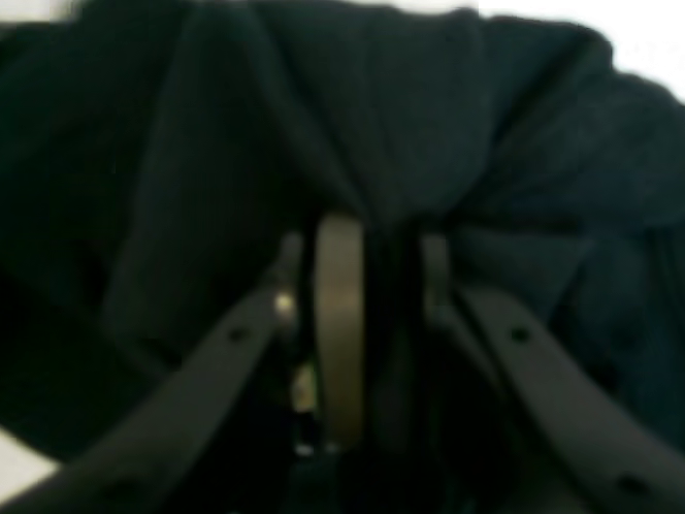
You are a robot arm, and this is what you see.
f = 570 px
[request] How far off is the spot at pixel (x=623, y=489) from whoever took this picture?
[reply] That's 5.4 cm.
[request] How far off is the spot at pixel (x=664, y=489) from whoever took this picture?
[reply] That's 5.2 cm.
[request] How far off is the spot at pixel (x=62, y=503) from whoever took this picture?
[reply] That's 5.4 cm.
